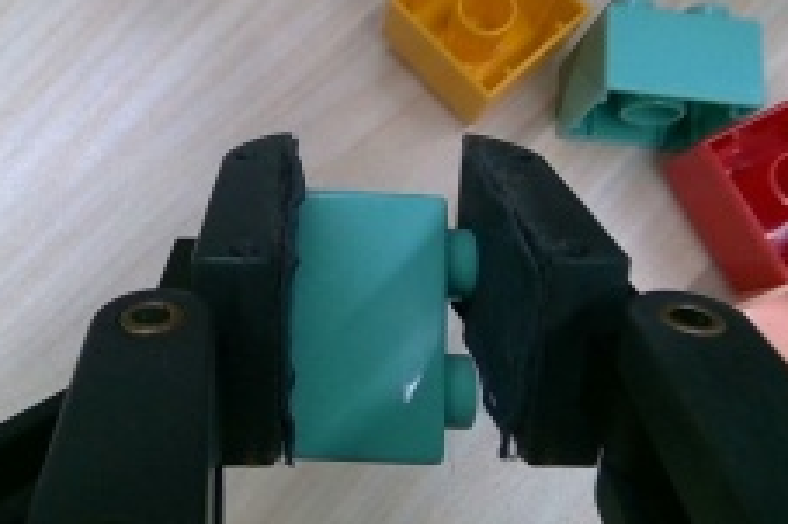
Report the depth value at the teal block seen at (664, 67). about 15.0 centimeters
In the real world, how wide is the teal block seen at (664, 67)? about 4.0 centimeters
